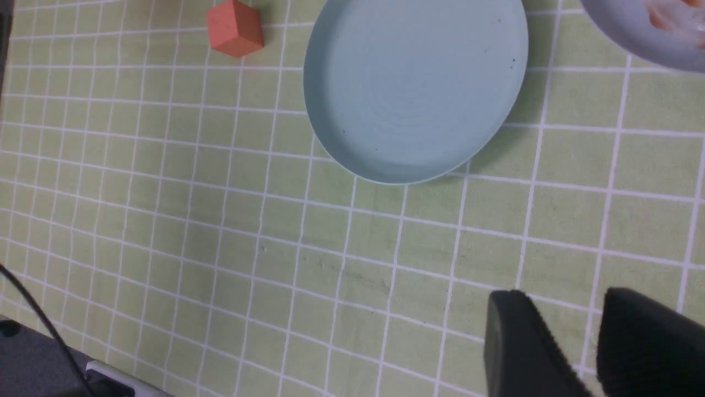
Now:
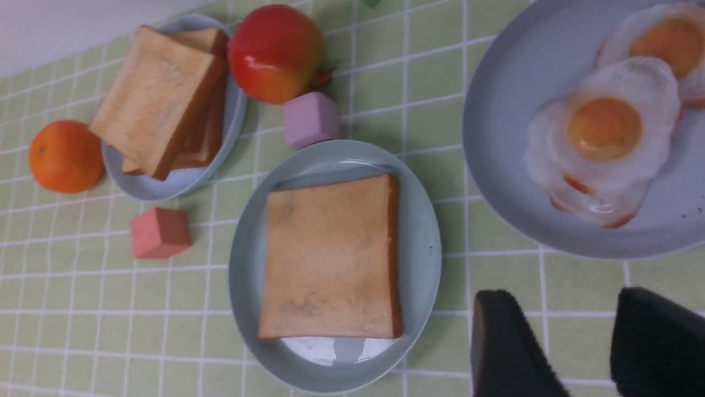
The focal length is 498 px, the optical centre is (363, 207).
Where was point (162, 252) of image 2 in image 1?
[236, 49]
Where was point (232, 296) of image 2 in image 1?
[306, 93]
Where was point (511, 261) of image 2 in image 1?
[595, 78]
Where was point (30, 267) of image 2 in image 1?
[100, 58]
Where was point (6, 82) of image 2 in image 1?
out of view
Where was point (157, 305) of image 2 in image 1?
[228, 101]
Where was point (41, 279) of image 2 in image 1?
[111, 70]
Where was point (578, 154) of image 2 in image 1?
out of view
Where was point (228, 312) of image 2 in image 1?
[297, 112]
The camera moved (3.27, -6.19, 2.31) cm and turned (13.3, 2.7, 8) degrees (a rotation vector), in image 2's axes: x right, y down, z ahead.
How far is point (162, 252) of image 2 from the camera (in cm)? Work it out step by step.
In image 1: (236, 49)
Lens distortion: small
With the camera's turn undone = (236, 49) rotated by (-13.3, -2.7, -8) degrees = (204, 188)
Shift in y = 188 - 252 = -64 px
Pixels from centre = 188 - 207 = -19 px
Depth = (focal length * move down - pixels from centre * move ahead) / shift = (498 * (-6.19) - (-19) * 2.31) / (-64) = (-3082.62 - (-43.89)) / (-64) = -3038.73 / (-64) = 47.5 cm
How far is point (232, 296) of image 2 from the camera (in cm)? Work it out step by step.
In image 1: (306, 93)
Lens distortion: small
With the camera's turn undone = (306, 93) rotated by (-13.3, -2.7, -8) degrees = (277, 220)
Shift in y = 220 - 296 = -76 px
Pixels from centre = 220 - 207 = 13 px
Depth = (focal length * move down - pixels from centre * move ahead) / shift = (498 * (-6.19) - 13 * 2.31) / (-76) = (-3082.62 - 30.03) / (-76) = -3112.65 / (-76) = 41.0 cm
